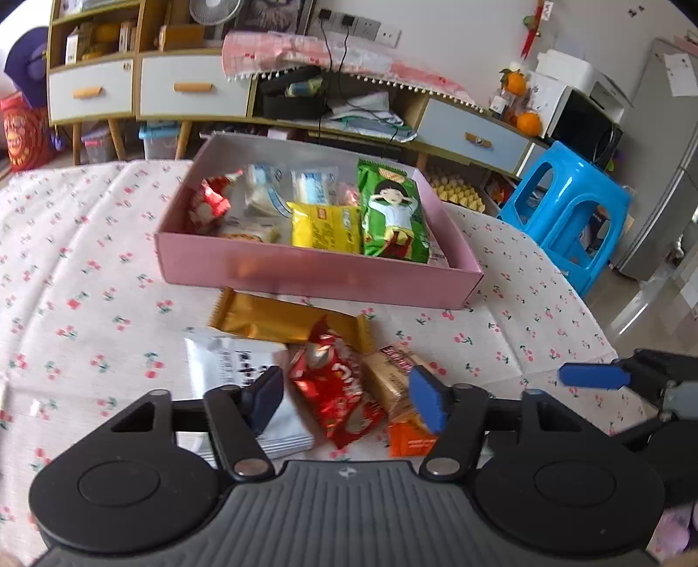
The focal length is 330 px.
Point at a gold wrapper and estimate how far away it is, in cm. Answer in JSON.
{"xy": [284, 319], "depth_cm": 20.5}
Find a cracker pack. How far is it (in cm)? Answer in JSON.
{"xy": [393, 380], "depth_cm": 17.8}
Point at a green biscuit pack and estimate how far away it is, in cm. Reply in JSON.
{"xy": [393, 213], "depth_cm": 23.8}
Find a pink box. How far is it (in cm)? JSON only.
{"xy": [314, 270], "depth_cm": 22.0}
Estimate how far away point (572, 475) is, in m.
0.046
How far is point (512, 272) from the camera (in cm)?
35.4
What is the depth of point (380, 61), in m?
0.812
